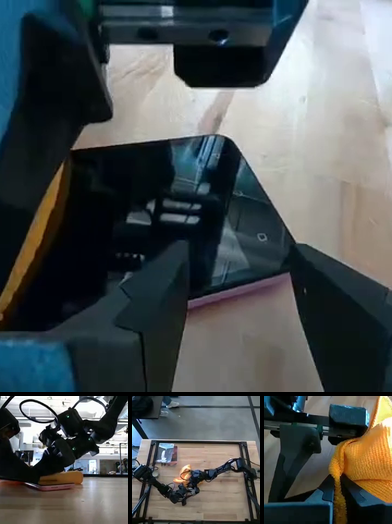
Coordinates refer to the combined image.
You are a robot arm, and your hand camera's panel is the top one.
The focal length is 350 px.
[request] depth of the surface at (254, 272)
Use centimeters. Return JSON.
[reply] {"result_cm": 10.6}
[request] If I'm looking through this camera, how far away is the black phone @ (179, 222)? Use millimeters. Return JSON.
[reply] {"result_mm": 115}
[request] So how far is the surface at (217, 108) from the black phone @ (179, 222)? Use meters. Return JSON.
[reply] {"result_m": 0.067}
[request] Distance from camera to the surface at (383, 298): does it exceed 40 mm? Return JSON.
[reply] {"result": true}
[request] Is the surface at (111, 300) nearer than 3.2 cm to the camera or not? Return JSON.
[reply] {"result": false}
